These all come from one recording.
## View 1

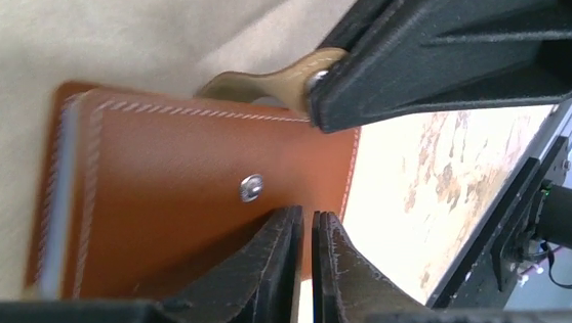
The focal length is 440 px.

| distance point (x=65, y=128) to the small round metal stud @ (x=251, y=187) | 5.2 centimetres |
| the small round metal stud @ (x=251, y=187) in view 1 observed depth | 13.6 centimetres |
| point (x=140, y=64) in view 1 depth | 13.6 centimetres |
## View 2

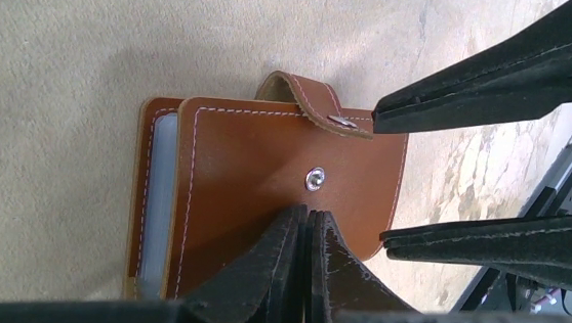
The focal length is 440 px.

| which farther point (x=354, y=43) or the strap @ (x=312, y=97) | point (x=354, y=43) |
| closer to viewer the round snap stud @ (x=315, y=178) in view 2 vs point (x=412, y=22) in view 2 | the round snap stud @ (x=315, y=178) in view 2 |
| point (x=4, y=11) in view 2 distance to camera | 10.9 centimetres |
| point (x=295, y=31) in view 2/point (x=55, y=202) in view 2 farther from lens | point (x=295, y=31) in view 2 |
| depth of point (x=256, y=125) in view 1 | 13.2 centimetres |
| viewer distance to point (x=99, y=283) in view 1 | 11.3 centimetres |
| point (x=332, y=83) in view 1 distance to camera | 11.7 centimetres |
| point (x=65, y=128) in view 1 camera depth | 11.3 centimetres |
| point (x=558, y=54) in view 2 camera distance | 8.8 centimetres |
